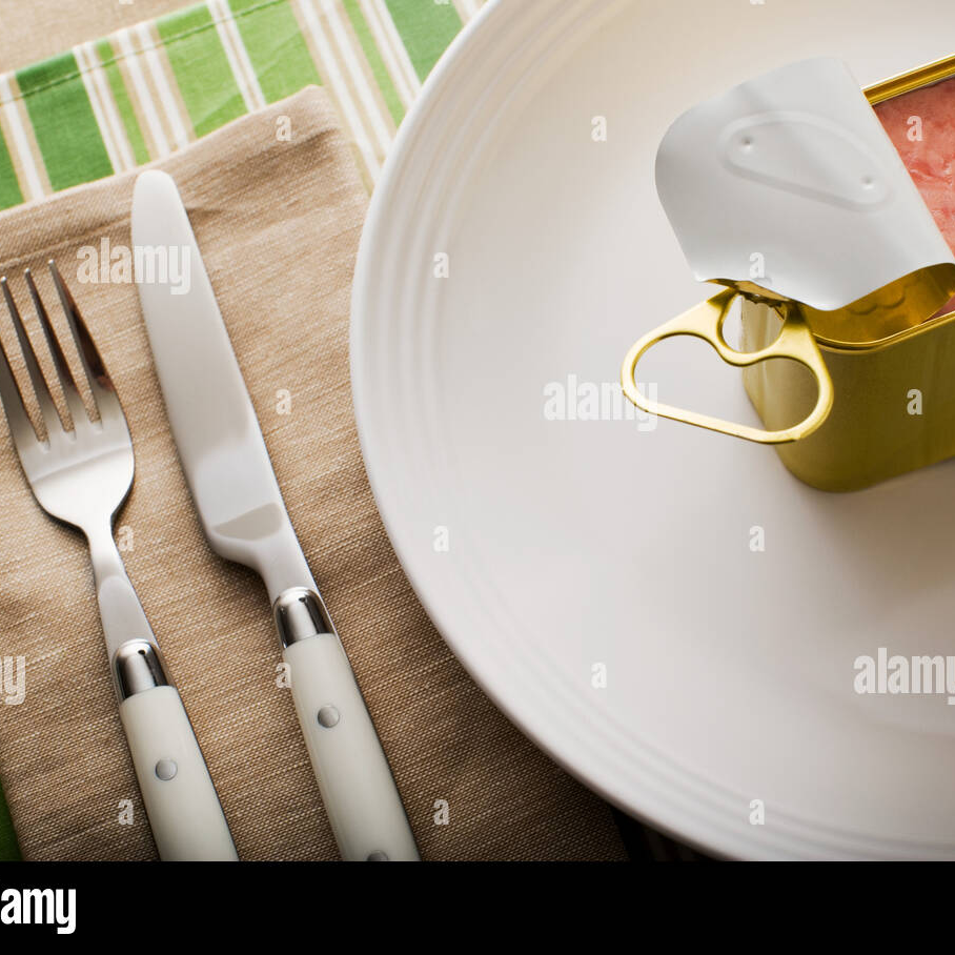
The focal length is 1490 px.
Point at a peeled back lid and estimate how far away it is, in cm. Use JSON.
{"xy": [806, 203], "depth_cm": 29.8}
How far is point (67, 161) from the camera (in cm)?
44.8
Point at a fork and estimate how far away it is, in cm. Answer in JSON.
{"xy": [93, 507], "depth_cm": 37.7}
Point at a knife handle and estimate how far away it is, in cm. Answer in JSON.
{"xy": [342, 736], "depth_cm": 33.9}
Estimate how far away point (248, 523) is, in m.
0.366
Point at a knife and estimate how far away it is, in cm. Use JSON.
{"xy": [257, 521], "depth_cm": 36.6}
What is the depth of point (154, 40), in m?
0.461
